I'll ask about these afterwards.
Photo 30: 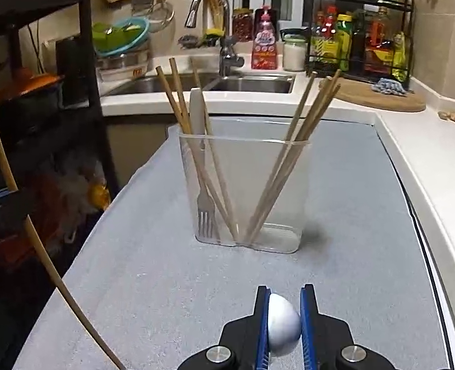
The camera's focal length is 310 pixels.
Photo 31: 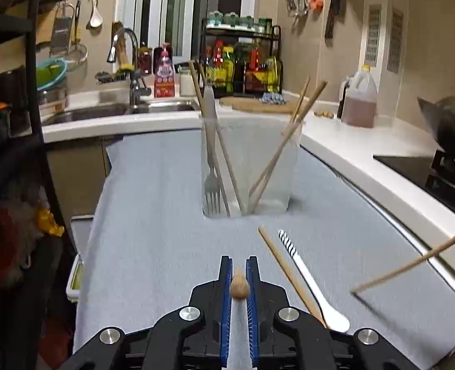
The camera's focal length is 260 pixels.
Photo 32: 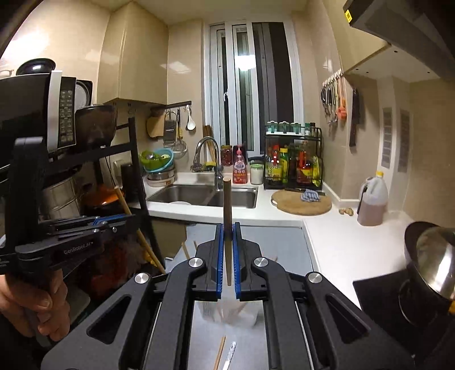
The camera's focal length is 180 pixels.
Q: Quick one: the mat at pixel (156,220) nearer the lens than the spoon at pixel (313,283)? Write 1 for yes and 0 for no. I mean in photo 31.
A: 0
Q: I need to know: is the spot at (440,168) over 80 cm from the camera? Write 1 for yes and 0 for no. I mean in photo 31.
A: 0
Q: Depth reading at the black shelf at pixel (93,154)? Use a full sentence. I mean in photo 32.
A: Seen from the camera, the black shelf at pixel (93,154) lies at a depth of 50.6 cm.
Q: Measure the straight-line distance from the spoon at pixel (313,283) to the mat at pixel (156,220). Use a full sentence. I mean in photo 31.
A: The 3D distance between the spoon at pixel (313,283) and the mat at pixel (156,220) comes to 24.2 cm.
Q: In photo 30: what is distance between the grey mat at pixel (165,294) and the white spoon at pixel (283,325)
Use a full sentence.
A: A straight line from the grey mat at pixel (165,294) to the white spoon at pixel (283,325) would be 25.2 cm long.
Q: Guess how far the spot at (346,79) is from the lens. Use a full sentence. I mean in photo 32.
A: The z-distance from the camera to the spot at (346,79) is 57.2 cm.
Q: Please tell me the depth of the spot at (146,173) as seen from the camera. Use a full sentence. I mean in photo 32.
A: The distance between the lens and the spot at (146,173) is 124.2 cm.
